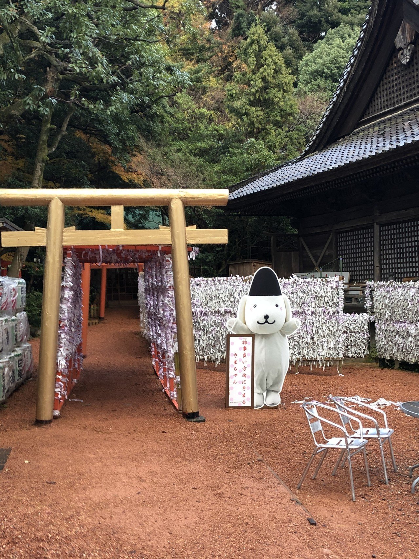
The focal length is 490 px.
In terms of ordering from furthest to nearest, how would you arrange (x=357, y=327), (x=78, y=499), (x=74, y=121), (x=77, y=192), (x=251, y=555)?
(x=74, y=121)
(x=357, y=327)
(x=77, y=192)
(x=78, y=499)
(x=251, y=555)

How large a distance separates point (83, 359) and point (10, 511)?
8041 millimetres

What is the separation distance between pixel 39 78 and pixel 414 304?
12081mm

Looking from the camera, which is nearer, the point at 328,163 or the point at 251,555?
the point at 251,555

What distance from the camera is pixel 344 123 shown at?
1403 centimetres

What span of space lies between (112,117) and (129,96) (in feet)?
5.56

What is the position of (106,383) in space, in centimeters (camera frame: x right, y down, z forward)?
(-184, 186, 884)

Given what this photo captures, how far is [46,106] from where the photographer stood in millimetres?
12859

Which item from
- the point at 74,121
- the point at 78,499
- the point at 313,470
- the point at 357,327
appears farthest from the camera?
the point at 74,121

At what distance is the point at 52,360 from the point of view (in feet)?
20.0

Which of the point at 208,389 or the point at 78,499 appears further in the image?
the point at 208,389

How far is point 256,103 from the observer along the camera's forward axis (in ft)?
70.7

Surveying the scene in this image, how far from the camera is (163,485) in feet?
13.5

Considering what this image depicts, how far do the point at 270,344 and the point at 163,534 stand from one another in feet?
13.2

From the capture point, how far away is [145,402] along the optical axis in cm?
733

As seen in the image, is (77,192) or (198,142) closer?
(77,192)

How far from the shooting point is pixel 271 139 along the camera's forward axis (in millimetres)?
20406

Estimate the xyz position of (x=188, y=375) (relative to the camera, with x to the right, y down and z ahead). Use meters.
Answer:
(-0.27, 1.21, 6.20)

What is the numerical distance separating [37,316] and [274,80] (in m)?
14.3

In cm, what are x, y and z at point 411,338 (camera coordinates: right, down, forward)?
(382, 112, 931)

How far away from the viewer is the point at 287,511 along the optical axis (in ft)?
12.0

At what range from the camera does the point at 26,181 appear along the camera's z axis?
14742 millimetres

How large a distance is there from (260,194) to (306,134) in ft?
34.8
